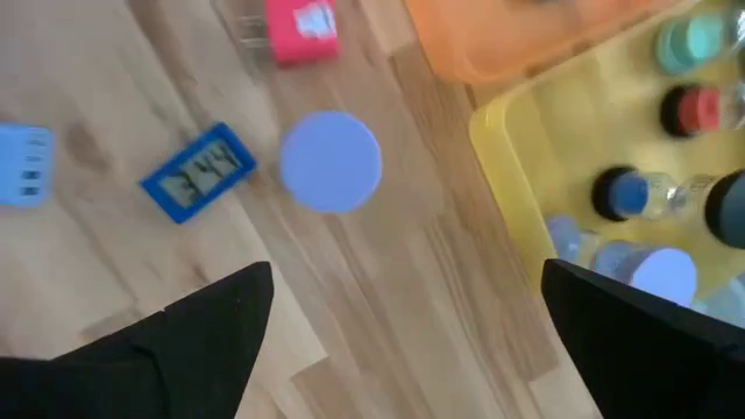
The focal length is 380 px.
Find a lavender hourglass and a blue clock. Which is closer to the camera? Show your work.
Lavender hourglass: at (332, 161), depth ≈ 16.1 cm
Blue clock: at (199, 170), depth ≈ 23.3 cm
Compare the depths: 16.1 < 23.3
Closer: lavender hourglass
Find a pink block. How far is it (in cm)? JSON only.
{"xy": [300, 27], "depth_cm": 21.3}
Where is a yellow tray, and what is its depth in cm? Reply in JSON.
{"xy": [512, 175], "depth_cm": 22.9}
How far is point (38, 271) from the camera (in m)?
0.234
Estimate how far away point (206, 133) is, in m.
0.231
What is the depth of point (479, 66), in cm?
27.1
